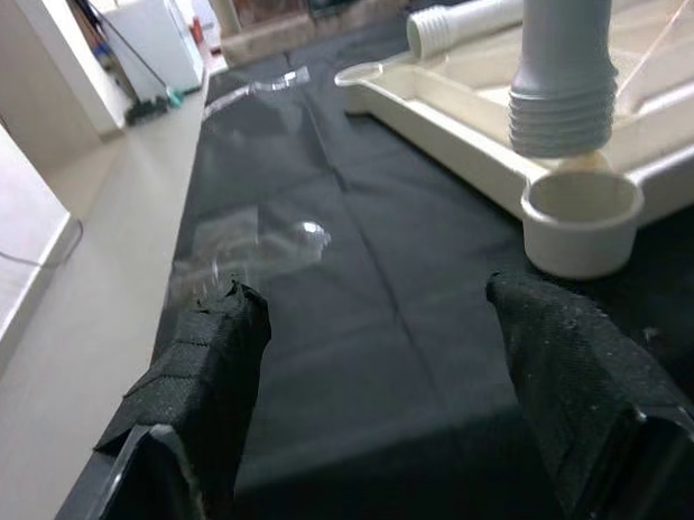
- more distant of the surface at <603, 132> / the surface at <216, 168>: The surface at <216, 168>
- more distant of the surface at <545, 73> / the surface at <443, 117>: The surface at <443, 117>
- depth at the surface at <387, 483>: 20cm
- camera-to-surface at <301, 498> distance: 20cm
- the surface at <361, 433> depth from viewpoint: 20cm
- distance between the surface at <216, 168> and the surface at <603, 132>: 38cm
